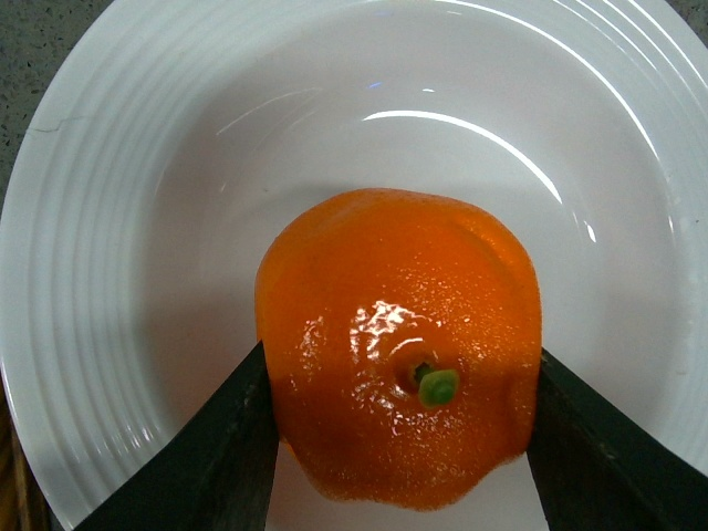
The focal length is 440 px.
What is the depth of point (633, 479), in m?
0.061
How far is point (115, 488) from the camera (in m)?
0.100
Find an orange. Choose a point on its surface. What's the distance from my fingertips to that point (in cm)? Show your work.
Where the fingertips would meet: pixel (398, 352), depth ≈ 10.2 cm
Orange: pixel (387, 287), depth ≈ 8.0 cm
Ahead = object depth - fingertip depth = 8.0 - 10.2 = -2.2 cm
Right of the fingertips ≈ -0.4 cm
Down from the fingertips ≈ -1.6 cm
Straight-line distance = √(ahead² + right² + down²) = √((-2.2)² + (-0.4)² + (-1.6)²) = 2.7 cm
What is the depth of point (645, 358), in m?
0.143
